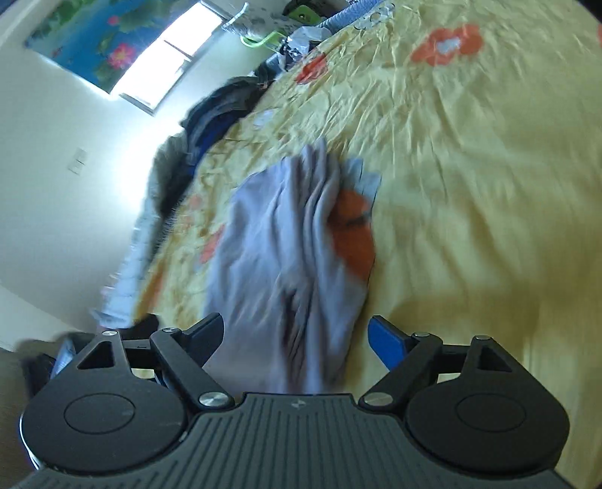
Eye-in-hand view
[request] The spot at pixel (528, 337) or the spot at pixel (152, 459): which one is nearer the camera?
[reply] The spot at pixel (152, 459)
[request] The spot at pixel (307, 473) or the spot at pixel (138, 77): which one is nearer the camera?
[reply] The spot at pixel (307, 473)
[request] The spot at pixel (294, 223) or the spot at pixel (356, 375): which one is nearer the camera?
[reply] The spot at pixel (356, 375)
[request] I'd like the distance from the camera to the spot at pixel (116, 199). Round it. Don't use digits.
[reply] Sixty-seven inches
